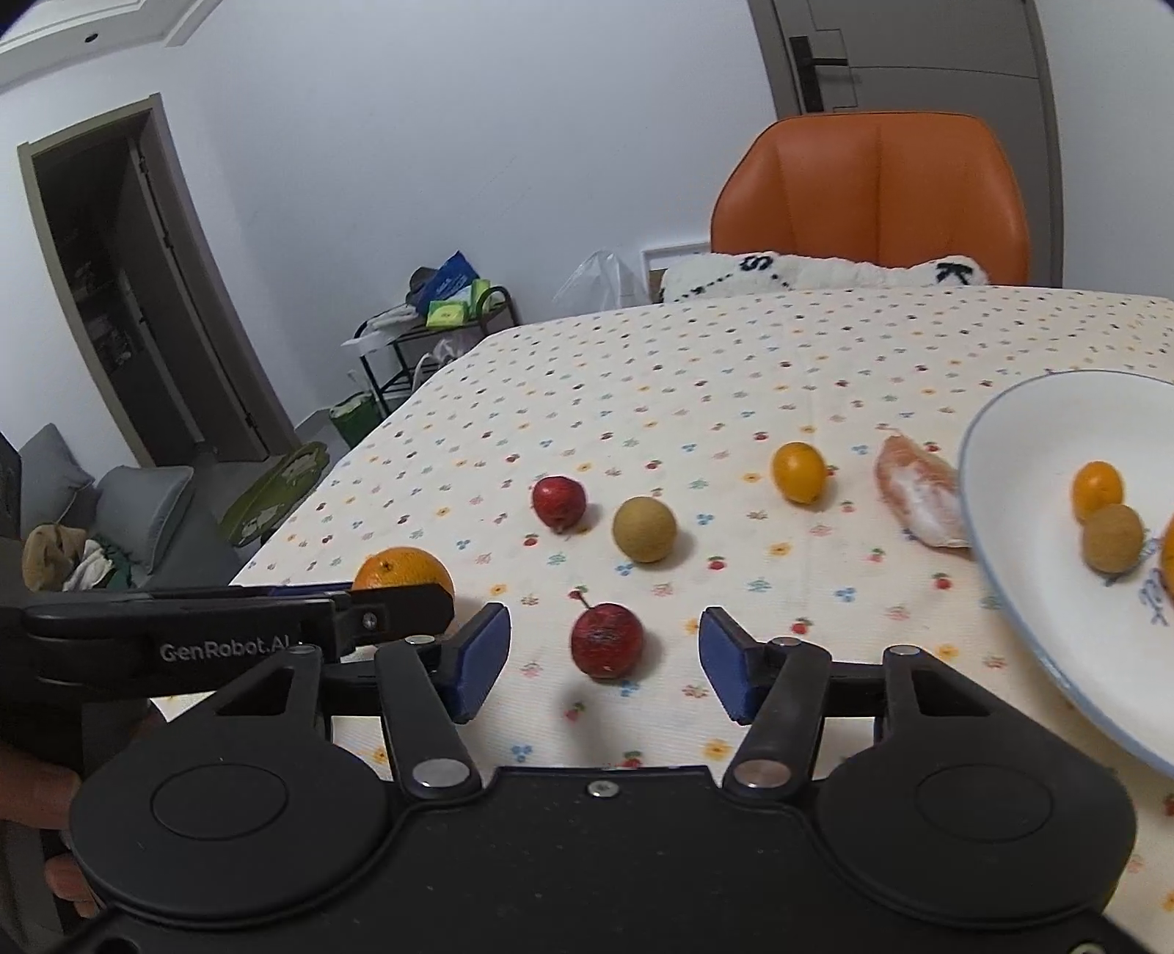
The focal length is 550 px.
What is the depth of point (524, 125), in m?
1.468
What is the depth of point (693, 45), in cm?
117.9
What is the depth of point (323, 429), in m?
2.544
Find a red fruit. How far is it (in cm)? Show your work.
Location: (607, 641)
Edge pixels: (607, 603), (607, 682)
Apparent span = 682 - 603 = 79 px
Physical span ≈ 2.7 cm
Distance = focal length × physical span / apparent span = 550 × 2.7 / 79 = 18.8 cm
